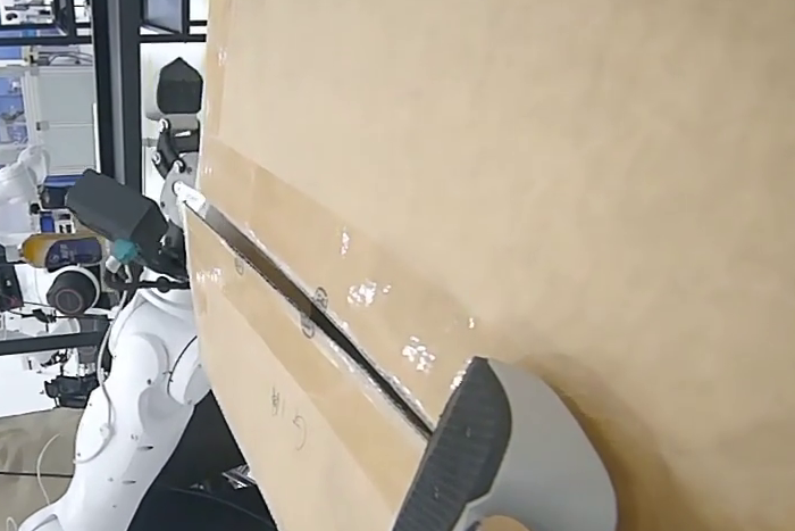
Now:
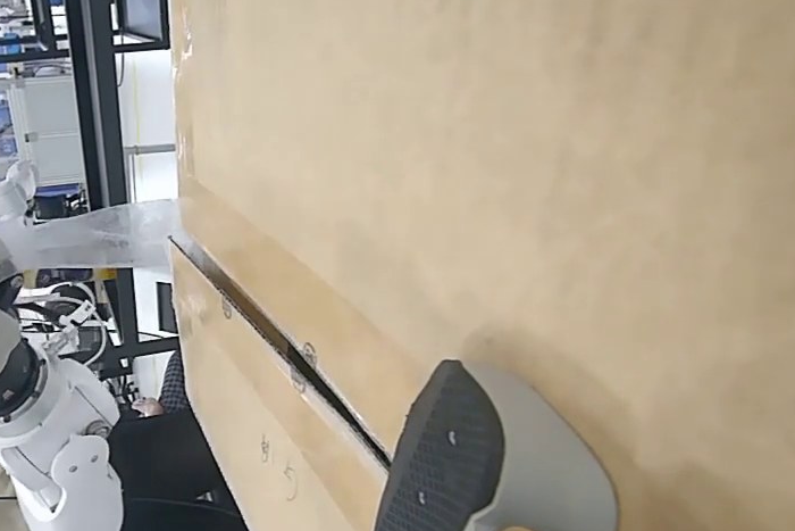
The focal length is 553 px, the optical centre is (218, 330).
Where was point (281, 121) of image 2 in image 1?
[330, 73]
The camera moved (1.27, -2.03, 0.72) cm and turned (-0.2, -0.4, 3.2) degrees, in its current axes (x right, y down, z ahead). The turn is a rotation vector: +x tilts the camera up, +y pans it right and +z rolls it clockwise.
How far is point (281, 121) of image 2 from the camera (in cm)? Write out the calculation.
Match in image 1: (330, 73)
Lens distortion: small
Without the rotation = (330, 73) rotated by (0.2, 0.4, -3.2) degrees = (320, 64)
Parallax in y = 64 - 121 = -57 px
Pixels from centre = 64 - 330 = -266 px
Depth = (focal length * move down - pixels from centre * move ahead) / parallax = (553 * (-2.03) - (-266) * 0.72) / (-57) = (-1122.59 - (-191.52)) / (-57) = -931.07 / (-57) = 16.3 cm
